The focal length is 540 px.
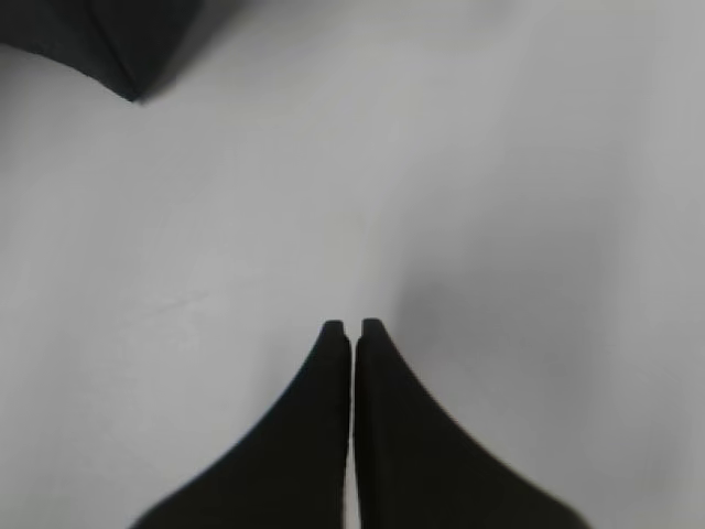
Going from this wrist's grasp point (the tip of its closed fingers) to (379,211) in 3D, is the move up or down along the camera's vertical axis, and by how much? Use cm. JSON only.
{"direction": "up", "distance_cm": 3.8}

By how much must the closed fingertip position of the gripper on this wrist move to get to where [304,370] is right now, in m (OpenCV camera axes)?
(-0.008, -0.003, -0.027)

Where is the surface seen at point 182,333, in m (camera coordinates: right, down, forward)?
(-0.065, 0.033, 0.204)

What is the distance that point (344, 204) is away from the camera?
21.0 cm

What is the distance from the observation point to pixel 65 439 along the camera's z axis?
19.9cm

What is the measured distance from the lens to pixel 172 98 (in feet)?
0.705

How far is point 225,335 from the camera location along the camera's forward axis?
0.204 meters

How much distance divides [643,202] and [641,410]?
0.259ft

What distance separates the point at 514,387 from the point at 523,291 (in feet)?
0.118

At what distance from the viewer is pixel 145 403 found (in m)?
0.201

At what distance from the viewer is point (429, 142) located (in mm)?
214

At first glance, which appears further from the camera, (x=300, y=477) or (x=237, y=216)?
(x=237, y=216)

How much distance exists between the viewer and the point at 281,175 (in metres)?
0.211

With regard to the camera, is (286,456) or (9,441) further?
(9,441)

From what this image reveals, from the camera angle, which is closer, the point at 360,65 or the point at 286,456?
the point at 286,456

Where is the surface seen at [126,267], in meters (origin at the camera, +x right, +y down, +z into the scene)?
(-0.087, 0.009, 0.207)

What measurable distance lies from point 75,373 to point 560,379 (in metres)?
0.180

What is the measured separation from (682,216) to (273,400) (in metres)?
0.172

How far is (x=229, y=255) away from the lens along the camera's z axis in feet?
0.682

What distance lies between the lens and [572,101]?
21.6 centimetres

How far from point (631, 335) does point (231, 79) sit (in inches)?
7.23

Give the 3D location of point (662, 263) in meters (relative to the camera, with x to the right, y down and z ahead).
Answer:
(0.118, 0.008, 0.210)

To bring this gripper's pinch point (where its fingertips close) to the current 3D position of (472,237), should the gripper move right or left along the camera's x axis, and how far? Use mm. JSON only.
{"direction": "right", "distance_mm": 47}

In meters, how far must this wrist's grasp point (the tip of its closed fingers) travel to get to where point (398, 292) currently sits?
0.088

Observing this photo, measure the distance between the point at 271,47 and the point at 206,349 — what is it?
121 millimetres
